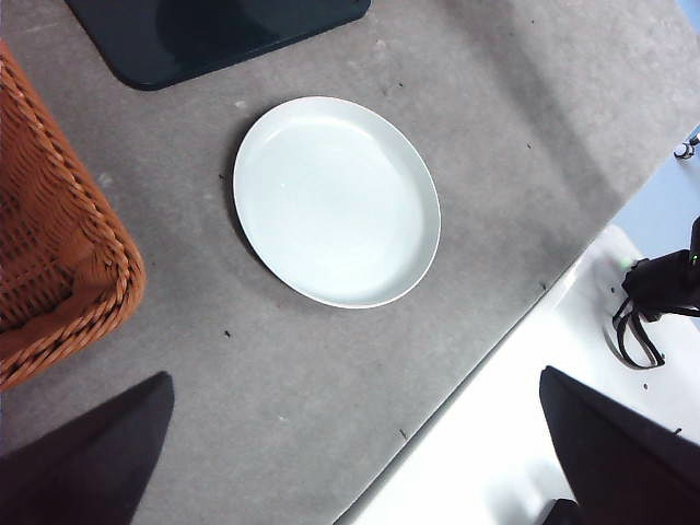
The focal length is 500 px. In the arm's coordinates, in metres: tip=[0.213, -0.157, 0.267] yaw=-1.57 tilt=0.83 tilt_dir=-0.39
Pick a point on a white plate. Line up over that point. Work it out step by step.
White plate: at (336, 201)
Going straight down, the gripper lands at: (220, 440)
Gap right in the image: about 0.075 m
Gap up in the image: about 0.191 m
Image right, in the arm's axes = (cos(yaw), sin(yaw)) = (cos(-1.57), sin(-1.57)) = (0.001, -1.000)
Image up, in the arm's axes = (-sin(yaw), cos(yaw)) = (1.000, 0.001)
Move = gap right * image right + gap up * image up = 0.075 * (0.001, -1.000) + 0.191 * (1.000, 0.001) = (0.191, -0.075) m
New position = tip + move = (0.213, -0.157) + (0.191, -0.075) = (0.404, -0.232) m
Length of the move = sqrt(0.191^2 + (-0.075)^2) = 0.205 m
Lined up to begin with (within 0.02 m)? 0.205 >= 0.02, so no
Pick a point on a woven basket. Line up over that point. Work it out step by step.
Woven basket: at (49, 273)
Going straight down, the gripper lands at: (220, 440)
Gap right in the image: about -0.116 m
Gap up in the image: about 0.095 m
Image right, in the arm's axes = (cos(yaw), sin(yaw)) = (cos(-1.57), sin(-1.57)) = (0.001, -1.000)
Image up, in the arm's axes = (-sin(yaw), cos(yaw)) = (1.000, 0.001)
Move = gap right * image right + gap up * image up = -0.116 * (0.001, -1.000) + 0.095 * (1.000, 0.001) = (0.095, 0.116) m
New position = tip + move = (0.213, -0.157) + (0.095, 0.116) = (0.308, -0.041) m
Length of the move = sqrt(0.095^2 + 0.116^2) = 0.150 m
Lined up to begin with (within 0.02 m)? 0.150 >= 0.02, so no
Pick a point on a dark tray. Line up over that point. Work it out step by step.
Dark tray: at (219, 33)
Going straight down, the gripper lands at: (220, 440)
Gap right in the image: about -0.037 m
Gap up in the image: about 0.317 m
Image right, in the arm's axes = (cos(yaw), sin(yaw)) = (cos(-1.57), sin(-1.57)) = (0.001, -1.000)
Image up, in the arm's axes = (-sin(yaw), cos(yaw)) = (1.000, 0.001)
Move = gap right * image right + gap up * image up = -0.037 * (0.001, -1.000) + 0.317 * (1.000, 0.001) = (0.317, 0.037) m
New position = tip + move = (0.213, -0.157) + (0.317, 0.037) = (0.530, -0.120) m
Length of the move = sqrt(0.317^2 + 0.037^2) = 0.319 m
Lined up to begin with (within 0.02 m)? 0.319 >= 0.02, so no
